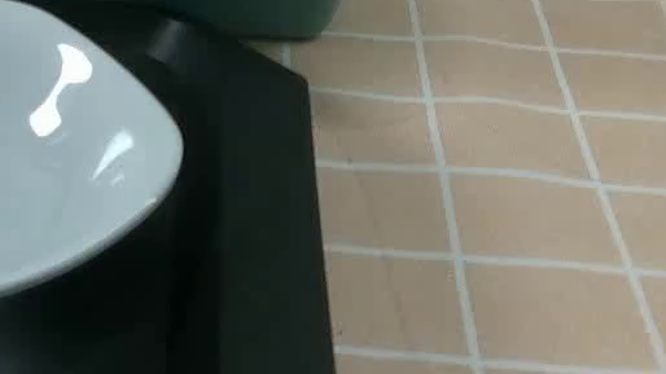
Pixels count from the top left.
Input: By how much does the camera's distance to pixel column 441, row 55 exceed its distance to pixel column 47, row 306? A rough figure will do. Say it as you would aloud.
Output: Twelve centimetres
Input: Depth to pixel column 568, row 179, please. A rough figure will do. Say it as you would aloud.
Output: Thirty-seven centimetres
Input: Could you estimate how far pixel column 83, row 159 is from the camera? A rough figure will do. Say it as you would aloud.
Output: Thirty-three centimetres
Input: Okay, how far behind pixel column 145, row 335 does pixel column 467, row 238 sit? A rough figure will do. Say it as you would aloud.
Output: Five centimetres
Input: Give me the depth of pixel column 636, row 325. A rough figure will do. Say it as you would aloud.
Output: Thirty-three centimetres
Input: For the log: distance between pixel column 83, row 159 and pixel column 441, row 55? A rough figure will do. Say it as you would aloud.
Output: Fifteen centimetres
